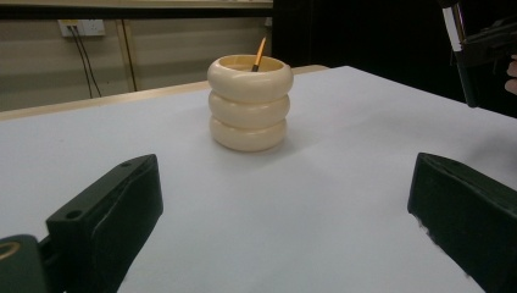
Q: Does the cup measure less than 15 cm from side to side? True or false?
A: true
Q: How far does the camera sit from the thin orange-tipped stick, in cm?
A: 34.0 cm
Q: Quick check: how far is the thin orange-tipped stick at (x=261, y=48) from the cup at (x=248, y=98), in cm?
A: 9.2 cm
